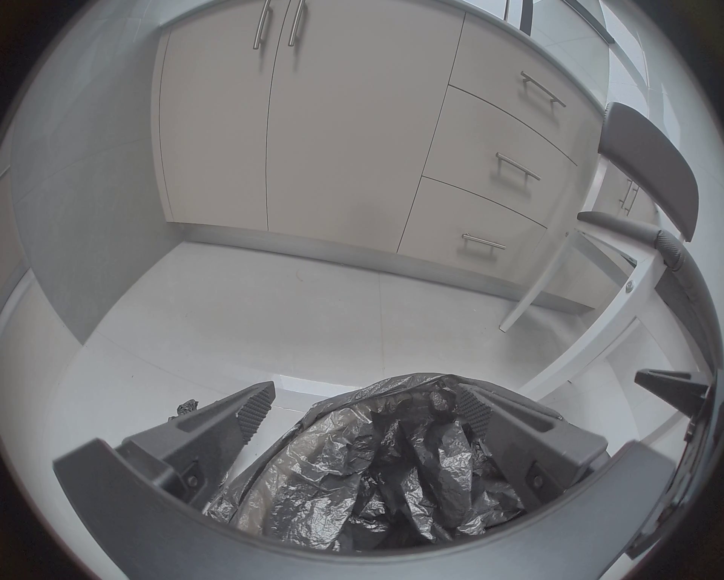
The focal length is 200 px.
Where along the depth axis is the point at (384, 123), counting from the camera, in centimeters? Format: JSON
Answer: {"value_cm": 34.0}
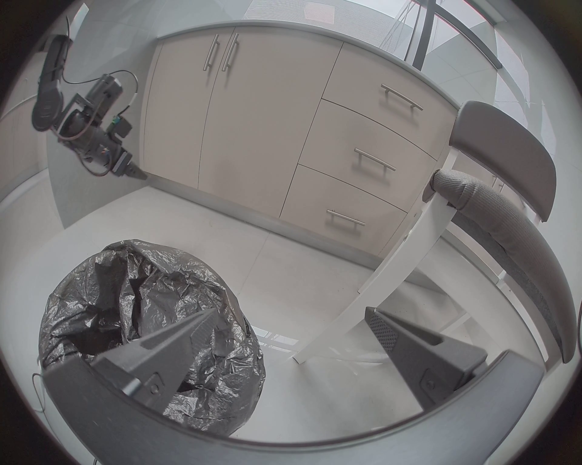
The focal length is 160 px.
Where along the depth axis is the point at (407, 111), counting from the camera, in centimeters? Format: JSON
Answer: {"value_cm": 34.4}
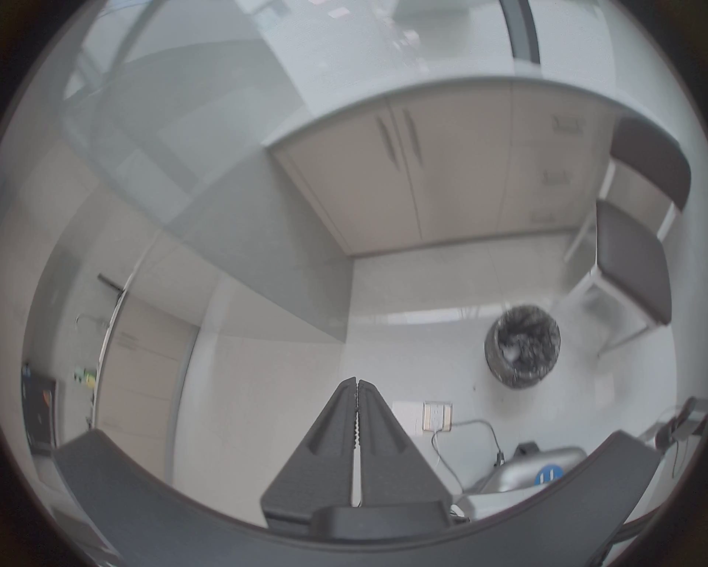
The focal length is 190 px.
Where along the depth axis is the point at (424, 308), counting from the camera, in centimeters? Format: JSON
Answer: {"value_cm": 87.6}
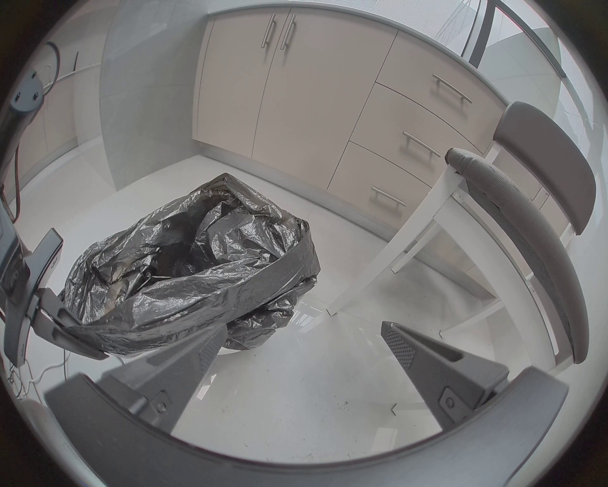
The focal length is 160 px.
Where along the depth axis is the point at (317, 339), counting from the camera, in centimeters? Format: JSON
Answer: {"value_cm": 36.7}
